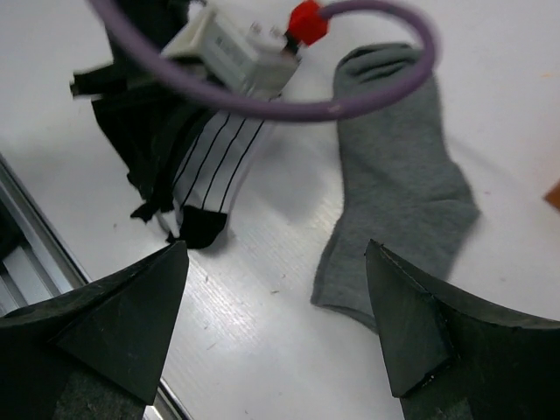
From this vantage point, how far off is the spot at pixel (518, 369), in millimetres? The camera is 53 mm from the spot at pixel (518, 369).
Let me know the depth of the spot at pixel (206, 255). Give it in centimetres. The spot at pixel (206, 255) sits about 29.2 cm away.
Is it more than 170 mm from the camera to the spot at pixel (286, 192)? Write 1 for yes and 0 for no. 1
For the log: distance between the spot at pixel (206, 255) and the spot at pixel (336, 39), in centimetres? My estimate is 24.0 cm.
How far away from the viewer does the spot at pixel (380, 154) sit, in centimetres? It's roughly 28.5 cm from the lens.
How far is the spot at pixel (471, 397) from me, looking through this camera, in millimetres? That's 66 mm.
